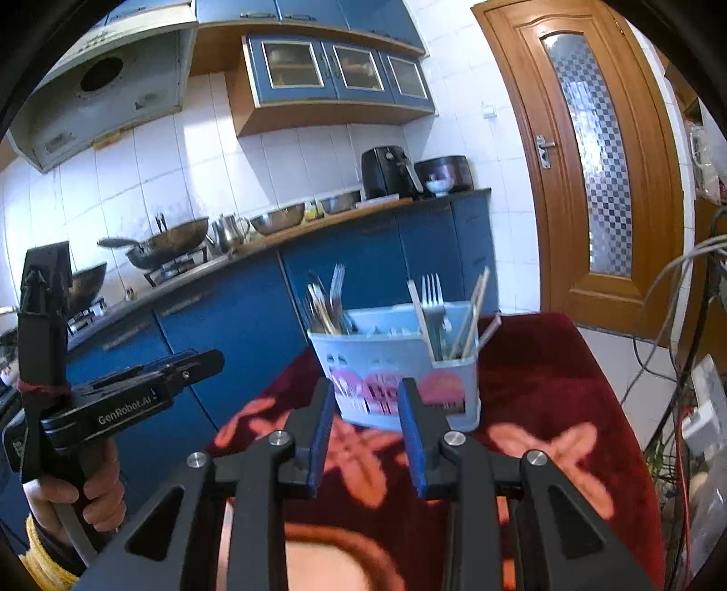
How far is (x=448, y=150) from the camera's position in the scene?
1439 mm

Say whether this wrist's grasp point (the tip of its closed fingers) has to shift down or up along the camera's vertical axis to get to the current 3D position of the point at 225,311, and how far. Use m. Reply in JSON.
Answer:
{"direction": "up", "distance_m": 0.049}

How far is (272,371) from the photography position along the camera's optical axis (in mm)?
791

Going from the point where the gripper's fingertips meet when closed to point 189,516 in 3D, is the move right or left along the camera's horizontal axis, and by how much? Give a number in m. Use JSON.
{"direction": "left", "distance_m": 0.043}

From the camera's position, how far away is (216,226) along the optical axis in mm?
969

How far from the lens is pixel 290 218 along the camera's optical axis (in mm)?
882

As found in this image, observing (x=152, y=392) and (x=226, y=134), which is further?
(x=226, y=134)

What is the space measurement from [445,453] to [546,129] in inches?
61.79

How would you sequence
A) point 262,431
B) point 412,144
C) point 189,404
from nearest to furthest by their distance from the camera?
point 262,431, point 189,404, point 412,144

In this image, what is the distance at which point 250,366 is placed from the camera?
0.746m

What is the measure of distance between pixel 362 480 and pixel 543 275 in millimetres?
1529

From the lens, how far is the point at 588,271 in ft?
3.636

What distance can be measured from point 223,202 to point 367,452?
1.169 m

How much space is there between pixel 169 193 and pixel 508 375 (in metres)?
1.302

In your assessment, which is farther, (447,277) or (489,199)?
(489,199)

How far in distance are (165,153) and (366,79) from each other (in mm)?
997

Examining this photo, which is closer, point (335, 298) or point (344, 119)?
point (335, 298)

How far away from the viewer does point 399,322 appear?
339 mm

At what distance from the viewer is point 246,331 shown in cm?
72.3

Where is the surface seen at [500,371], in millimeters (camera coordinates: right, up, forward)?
(206, -83, 383)

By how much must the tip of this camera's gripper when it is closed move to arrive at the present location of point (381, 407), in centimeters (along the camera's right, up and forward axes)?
(2.0, -7.4, 19.9)

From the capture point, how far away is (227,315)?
0.682m

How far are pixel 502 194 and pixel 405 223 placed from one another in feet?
2.507

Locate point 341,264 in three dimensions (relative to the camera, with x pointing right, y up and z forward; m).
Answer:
(-0.075, 0.165, 0.880)

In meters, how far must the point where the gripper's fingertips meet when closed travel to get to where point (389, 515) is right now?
0.179

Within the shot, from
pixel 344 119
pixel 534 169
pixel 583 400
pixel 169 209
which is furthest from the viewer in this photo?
pixel 344 119

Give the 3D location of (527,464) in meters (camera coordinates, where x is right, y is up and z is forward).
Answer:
(0.047, -0.043, 0.062)
